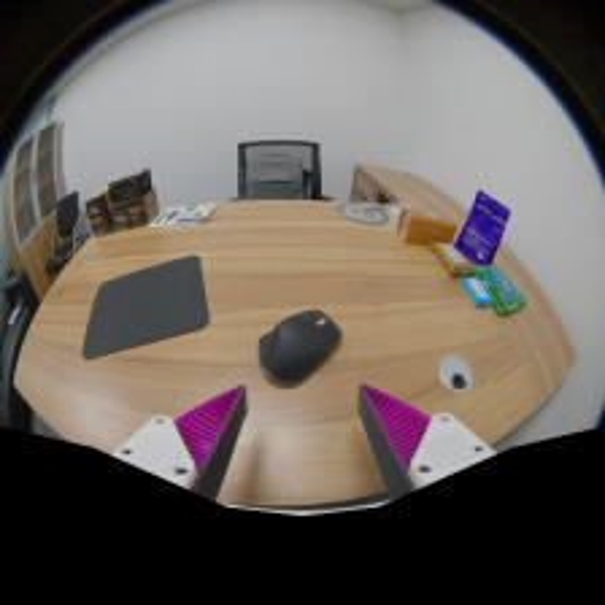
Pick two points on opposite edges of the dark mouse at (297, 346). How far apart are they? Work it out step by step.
Actual span ~ 7.1 cm
Endpoints: (275, 324), (317, 366)
Apparent span = sqrt((317 - 275)**2 + (366 - 324)**2) = 59 px
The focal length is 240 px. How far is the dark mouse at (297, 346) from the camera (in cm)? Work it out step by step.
Depth = focal length * actual span / apparent span = 240 * 7.1 / 59 = 28.9 cm
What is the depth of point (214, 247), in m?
0.484
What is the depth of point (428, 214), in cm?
52.1
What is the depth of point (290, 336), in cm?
26.9
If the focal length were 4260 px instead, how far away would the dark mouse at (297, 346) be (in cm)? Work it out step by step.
Depth = focal length * actual span / apparent span = 4260 * 7.1 / 59 = 512.6 cm
